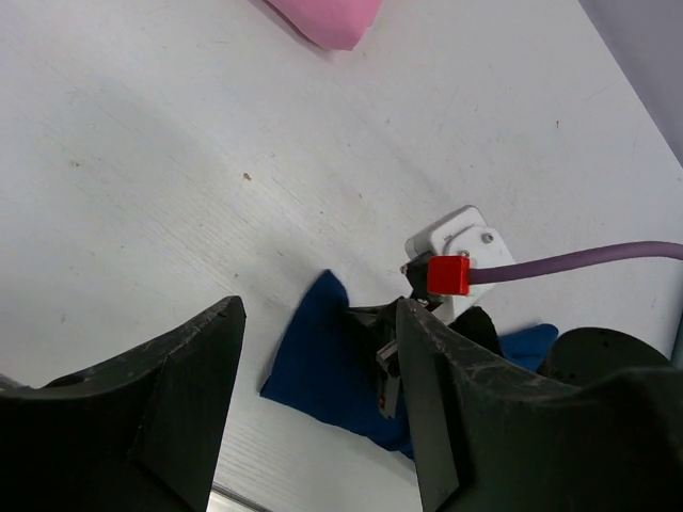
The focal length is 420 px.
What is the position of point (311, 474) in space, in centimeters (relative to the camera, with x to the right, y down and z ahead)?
(-1.9, 18.2, 35.4)

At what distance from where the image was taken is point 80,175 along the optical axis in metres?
0.28

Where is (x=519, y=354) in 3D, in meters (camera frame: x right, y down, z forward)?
(0.208, 0.106, 0.466)

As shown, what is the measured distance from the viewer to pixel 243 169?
1.102 ft

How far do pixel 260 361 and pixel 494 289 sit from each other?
272 millimetres

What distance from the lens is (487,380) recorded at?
7.5 cm

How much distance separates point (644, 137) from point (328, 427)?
620 millimetres

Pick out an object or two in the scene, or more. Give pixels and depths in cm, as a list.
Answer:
- pink t-shirt [331,19]: 33.4 cm
- navy blue t-shirt [326,352]: 35.9 cm

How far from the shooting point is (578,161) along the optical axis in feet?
1.76

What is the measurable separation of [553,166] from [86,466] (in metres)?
0.57

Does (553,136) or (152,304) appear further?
(553,136)

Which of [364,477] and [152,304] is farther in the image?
[364,477]

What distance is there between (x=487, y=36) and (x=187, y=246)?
402mm

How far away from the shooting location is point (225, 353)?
12.7cm

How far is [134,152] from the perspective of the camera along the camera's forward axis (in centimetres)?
30.0

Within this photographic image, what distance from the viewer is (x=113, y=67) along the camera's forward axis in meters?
0.29

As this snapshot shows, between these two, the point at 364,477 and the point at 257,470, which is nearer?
the point at 257,470

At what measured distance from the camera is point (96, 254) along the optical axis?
28.7cm
